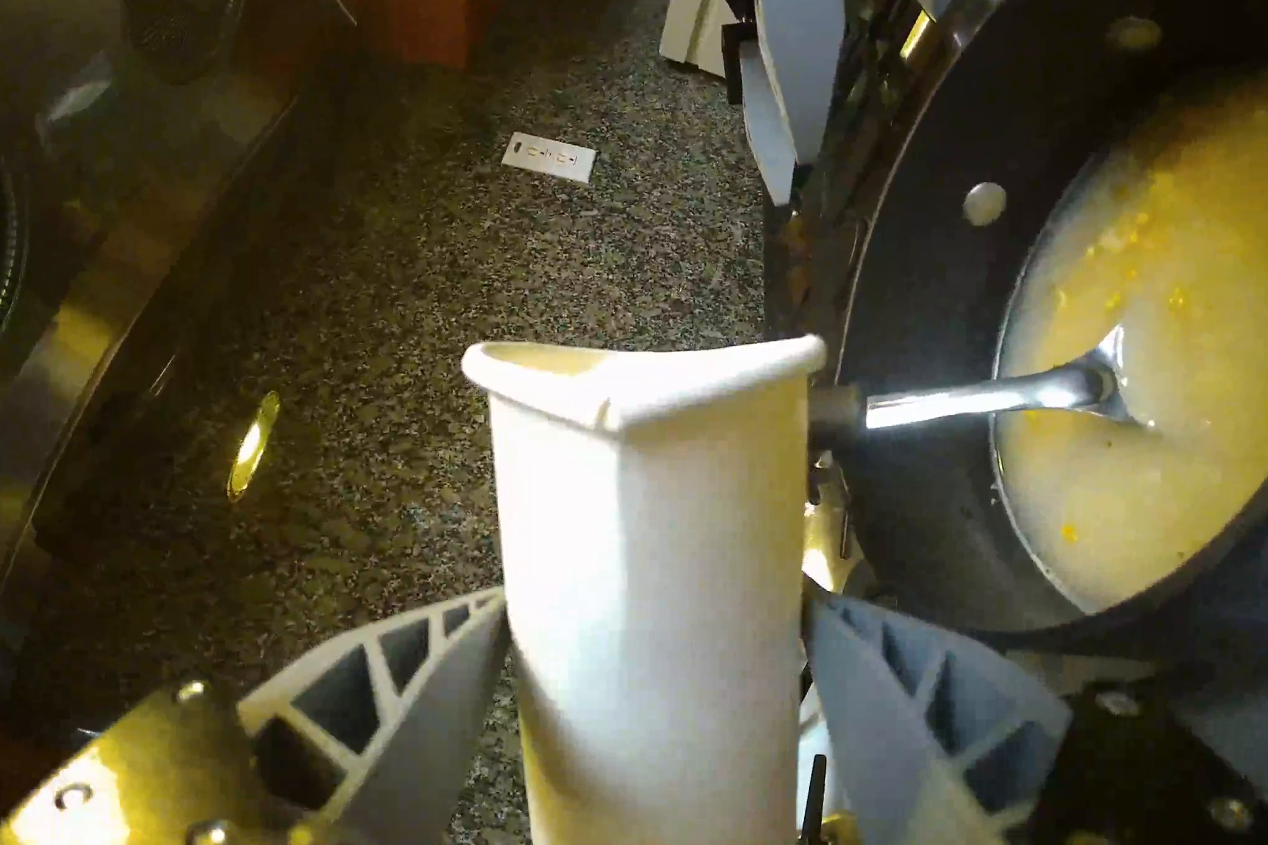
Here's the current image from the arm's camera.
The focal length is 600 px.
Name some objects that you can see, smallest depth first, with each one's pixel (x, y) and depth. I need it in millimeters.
1. metal ladle: [1088, 383]; 148 mm
2. white electrical outlet: [525, 151]; 764 mm

